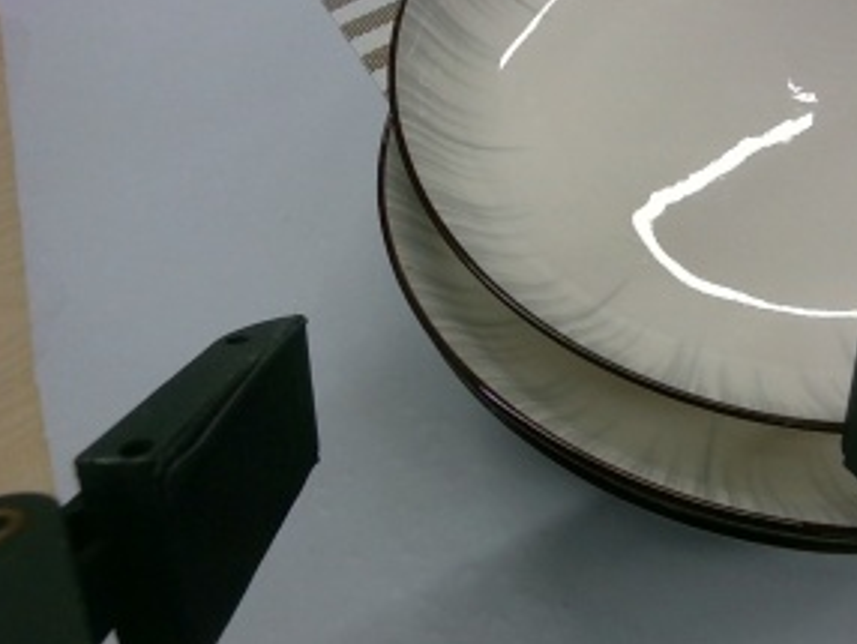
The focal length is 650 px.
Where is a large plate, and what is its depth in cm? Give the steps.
Location: (741, 495)
Opposite edges: (387, 243), (849, 550)
Size in the image = √((849 − 387)² + (550 − 243)²) = 555 px
True size ≈ 9.7 cm
Distance from the camera = focal length × true size / size in the image = 650 × 9.7 / 555 = 11.4 cm
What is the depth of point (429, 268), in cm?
13.3
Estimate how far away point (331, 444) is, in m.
0.160
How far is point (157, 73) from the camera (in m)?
0.249
